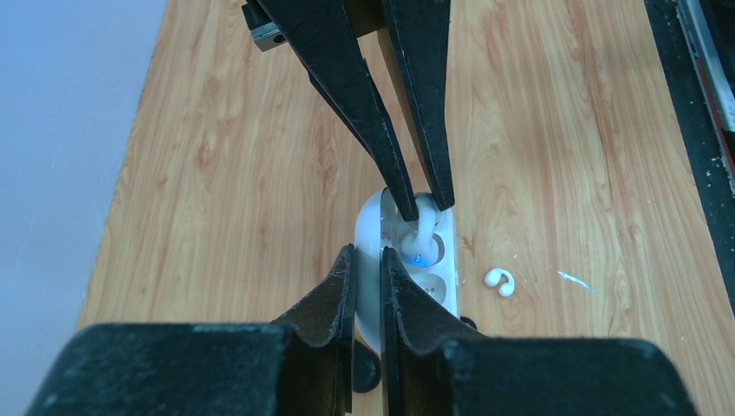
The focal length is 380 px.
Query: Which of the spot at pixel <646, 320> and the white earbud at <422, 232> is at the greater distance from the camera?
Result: The spot at pixel <646, 320>, it's more distant.
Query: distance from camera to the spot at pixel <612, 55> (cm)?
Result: It's 40.0 centimeters away.
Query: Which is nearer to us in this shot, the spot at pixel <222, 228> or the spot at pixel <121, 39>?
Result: The spot at pixel <222, 228>.
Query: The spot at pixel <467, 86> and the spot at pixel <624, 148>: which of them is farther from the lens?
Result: The spot at pixel <467, 86> is further.
